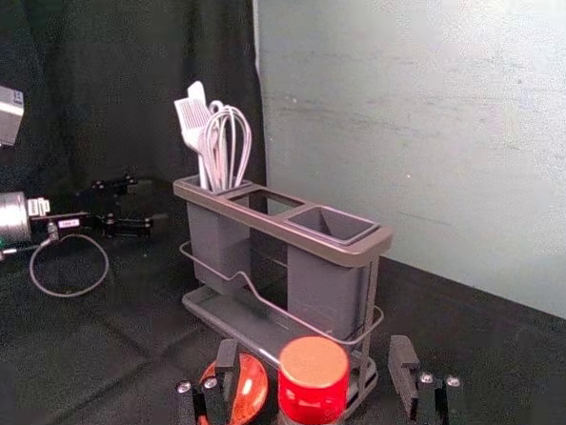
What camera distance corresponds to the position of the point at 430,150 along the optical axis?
2.540ft

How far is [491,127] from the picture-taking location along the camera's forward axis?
2.255ft

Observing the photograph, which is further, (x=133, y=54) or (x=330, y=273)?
(x=133, y=54)

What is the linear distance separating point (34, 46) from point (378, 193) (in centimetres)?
77.4

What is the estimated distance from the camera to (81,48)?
78.0 centimetres

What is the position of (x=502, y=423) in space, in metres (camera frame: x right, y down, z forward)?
(0.190, 0.183, 0.319)

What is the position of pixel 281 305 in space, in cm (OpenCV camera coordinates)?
(-0.2, 11.8, 47.5)

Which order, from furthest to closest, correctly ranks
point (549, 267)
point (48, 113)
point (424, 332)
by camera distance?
point (48, 113) > point (549, 267) > point (424, 332)

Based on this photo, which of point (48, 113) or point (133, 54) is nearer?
point (48, 113)

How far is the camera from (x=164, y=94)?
909mm

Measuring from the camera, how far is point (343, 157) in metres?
0.917

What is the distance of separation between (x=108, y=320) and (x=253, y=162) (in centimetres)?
67.4

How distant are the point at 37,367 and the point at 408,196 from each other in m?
0.728

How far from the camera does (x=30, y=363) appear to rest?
381 mm

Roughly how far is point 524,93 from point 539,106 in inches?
1.29

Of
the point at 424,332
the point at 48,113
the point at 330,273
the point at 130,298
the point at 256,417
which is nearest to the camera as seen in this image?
the point at 330,273

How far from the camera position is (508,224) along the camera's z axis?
0.722 metres

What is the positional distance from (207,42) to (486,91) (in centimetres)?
63.6

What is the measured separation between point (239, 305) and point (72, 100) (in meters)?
0.632

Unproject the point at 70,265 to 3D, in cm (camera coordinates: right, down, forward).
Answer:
(-30.9, 7.7, 54.8)

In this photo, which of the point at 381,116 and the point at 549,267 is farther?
the point at 381,116

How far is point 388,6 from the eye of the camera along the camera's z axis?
737 millimetres

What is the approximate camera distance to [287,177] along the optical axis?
1.056 metres
